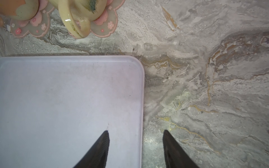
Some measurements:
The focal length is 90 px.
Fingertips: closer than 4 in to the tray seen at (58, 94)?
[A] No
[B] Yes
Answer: A
